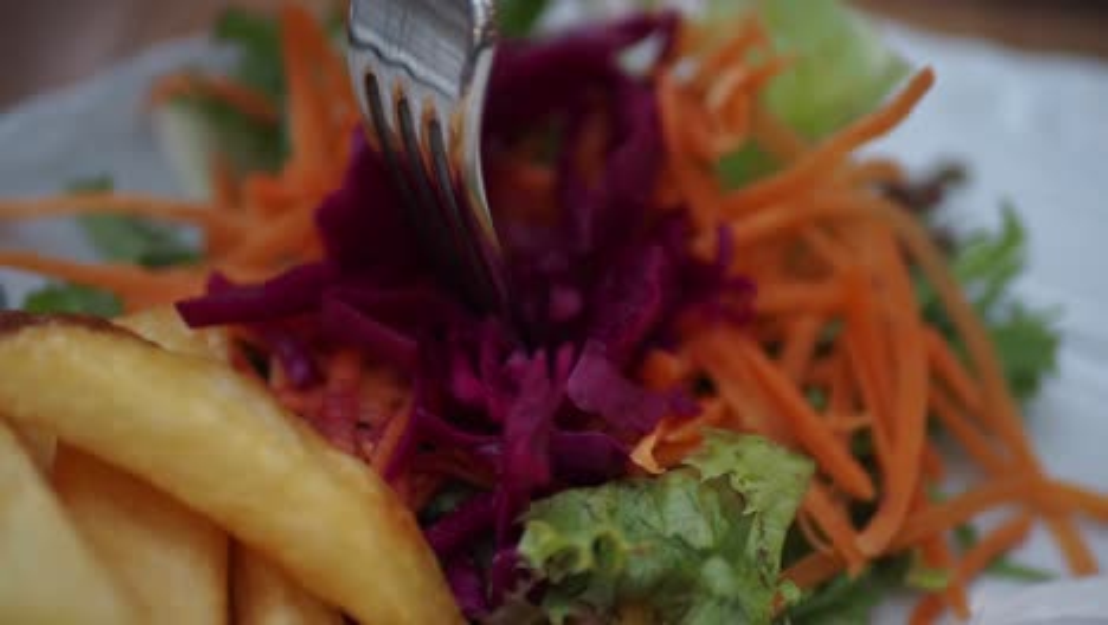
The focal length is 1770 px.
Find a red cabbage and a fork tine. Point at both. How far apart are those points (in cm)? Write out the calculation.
Red cabbage: at (557, 290), depth ≈ 28.5 cm
Fork tine: at (398, 169), depth ≈ 26.6 cm
Difference in the image plane ≈ 3.0 cm
Depth difference = 28.5 − 26.6 = 1.9 cm
Distance = √(difference in the image plane² + depth difference²) = √(3.0² + 1.9²) = 3.6 cm
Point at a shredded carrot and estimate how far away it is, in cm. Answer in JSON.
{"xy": [803, 422], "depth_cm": 28.1}
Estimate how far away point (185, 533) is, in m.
0.24
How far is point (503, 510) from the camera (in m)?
0.25
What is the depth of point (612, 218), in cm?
30.1
